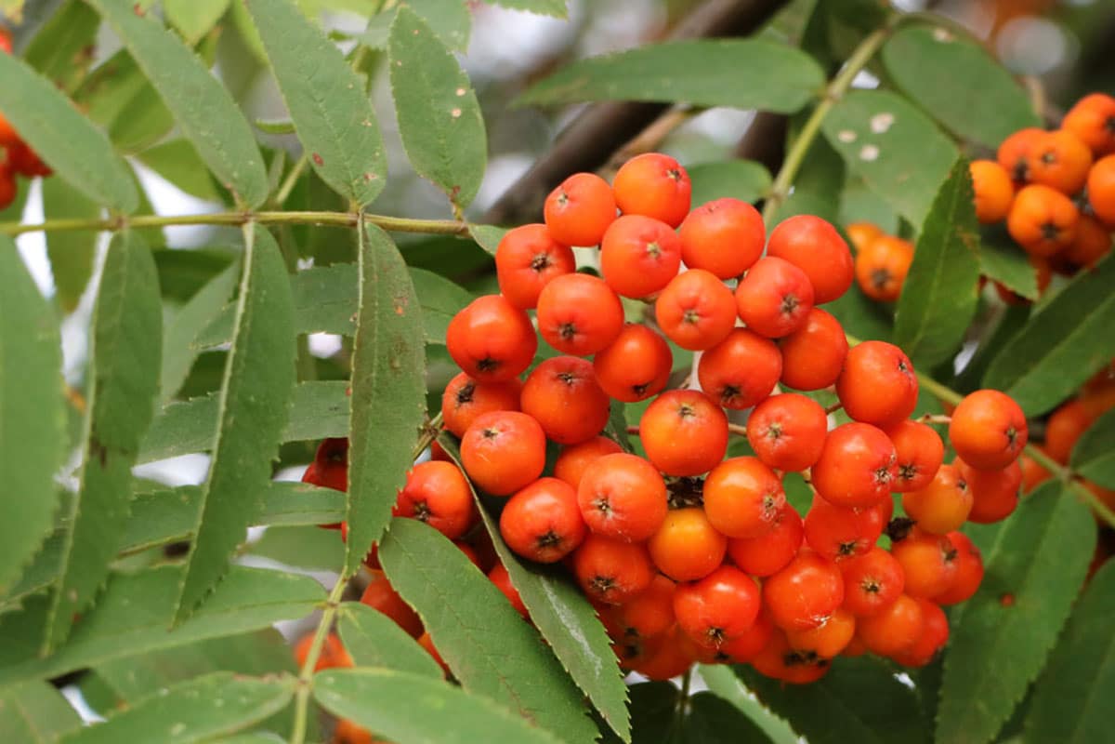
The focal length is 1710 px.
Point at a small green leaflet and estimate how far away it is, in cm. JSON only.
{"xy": [111, 425], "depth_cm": 17.5}
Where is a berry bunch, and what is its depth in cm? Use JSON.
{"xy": [681, 488], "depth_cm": 19.9}
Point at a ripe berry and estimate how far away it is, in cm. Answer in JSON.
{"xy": [717, 605], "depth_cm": 19.2}
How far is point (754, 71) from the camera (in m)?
0.284
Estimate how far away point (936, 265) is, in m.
0.237
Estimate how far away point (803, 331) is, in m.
0.195
